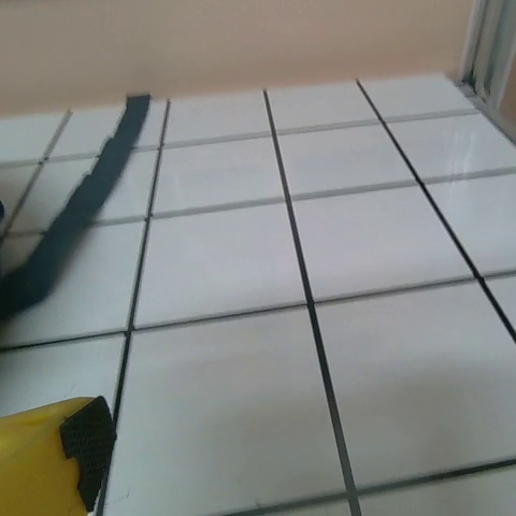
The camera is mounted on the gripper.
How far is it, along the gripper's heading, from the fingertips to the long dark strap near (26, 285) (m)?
0.145 m
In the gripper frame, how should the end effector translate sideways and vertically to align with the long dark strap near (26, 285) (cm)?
16.7 cm left, 4.9 cm down
